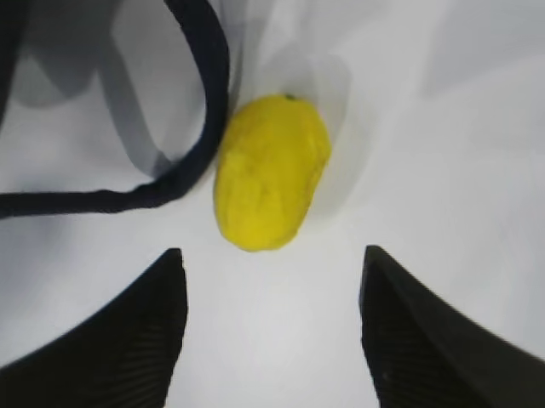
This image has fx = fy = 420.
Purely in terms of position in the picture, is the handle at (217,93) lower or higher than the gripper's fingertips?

higher

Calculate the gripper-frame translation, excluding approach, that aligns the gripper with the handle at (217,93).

left by 0.027 m; up by 0.025 m

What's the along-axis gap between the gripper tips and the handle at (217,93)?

approx. 0.135 m

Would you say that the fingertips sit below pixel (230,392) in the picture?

no

